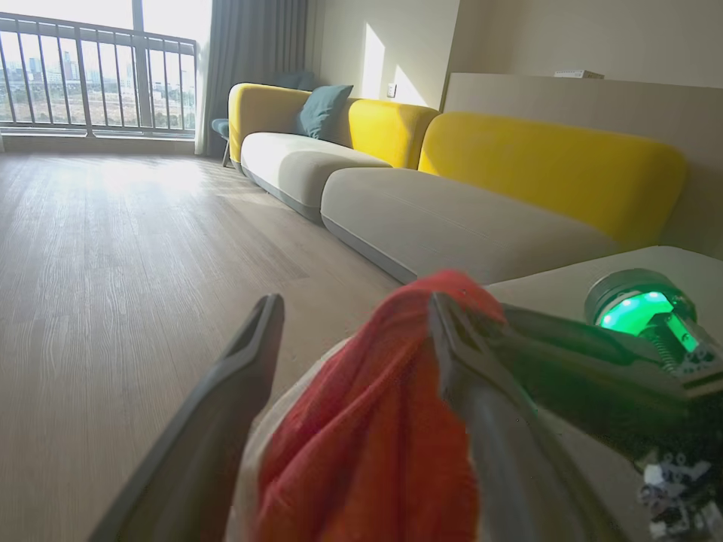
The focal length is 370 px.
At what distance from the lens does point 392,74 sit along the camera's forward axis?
7.886 ft

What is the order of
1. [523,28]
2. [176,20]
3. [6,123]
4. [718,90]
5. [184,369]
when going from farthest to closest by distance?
[176,20], [6,123], [523,28], [718,90], [184,369]

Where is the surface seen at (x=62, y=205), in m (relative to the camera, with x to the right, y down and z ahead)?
(-1.432, -0.316, 1.732)

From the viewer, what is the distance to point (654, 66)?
4.862 ft

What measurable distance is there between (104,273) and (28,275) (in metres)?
0.21

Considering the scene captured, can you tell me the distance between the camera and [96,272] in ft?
4.02

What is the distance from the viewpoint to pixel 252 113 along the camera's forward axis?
8.175ft

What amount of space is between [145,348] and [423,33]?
2.23 metres

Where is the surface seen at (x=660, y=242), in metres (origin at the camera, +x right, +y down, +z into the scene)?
(1.088, -0.102, 1.294)

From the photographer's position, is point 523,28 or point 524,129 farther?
point 523,28

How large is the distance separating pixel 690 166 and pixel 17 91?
3.88m

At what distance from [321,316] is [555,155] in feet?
3.44

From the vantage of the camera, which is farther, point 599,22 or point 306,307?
point 599,22

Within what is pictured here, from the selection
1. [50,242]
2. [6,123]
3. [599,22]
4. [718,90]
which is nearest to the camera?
[718,90]

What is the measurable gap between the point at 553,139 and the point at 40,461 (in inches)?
66.70

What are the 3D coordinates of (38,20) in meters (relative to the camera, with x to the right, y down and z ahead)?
(-2.247, -1.738, 2.393)

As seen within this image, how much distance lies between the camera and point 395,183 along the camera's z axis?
145.7cm

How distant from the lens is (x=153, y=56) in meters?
2.86

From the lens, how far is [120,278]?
1.21 m

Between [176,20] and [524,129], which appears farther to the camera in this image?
[176,20]

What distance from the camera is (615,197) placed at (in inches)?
47.00

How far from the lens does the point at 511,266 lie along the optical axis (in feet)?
3.17

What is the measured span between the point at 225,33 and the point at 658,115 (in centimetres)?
303.5
